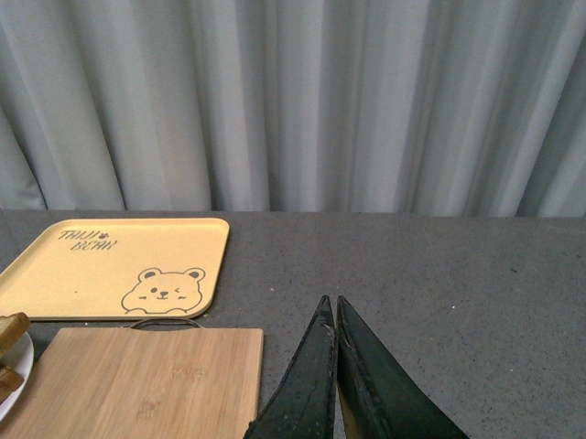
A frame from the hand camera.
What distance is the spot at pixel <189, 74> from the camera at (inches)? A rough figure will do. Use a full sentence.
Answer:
The camera sees the spot at pixel <189, 74> at a depth of 22 in.
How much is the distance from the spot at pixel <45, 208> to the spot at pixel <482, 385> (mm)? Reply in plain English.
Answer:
Straight-line distance, the spot at pixel <45, 208> to the spot at pixel <482, 385>: 779 mm.
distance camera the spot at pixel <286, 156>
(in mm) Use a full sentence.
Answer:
The camera is separated from the spot at pixel <286, 156> by 663 mm.
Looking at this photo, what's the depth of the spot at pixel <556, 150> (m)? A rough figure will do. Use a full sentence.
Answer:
The distance between the lens and the spot at pixel <556, 150> is 0.63 m.
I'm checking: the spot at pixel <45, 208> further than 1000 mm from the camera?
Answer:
No.
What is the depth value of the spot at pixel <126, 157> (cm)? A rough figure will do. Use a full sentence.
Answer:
In camera coordinates, the spot at pixel <126, 157> has a depth of 64 cm.
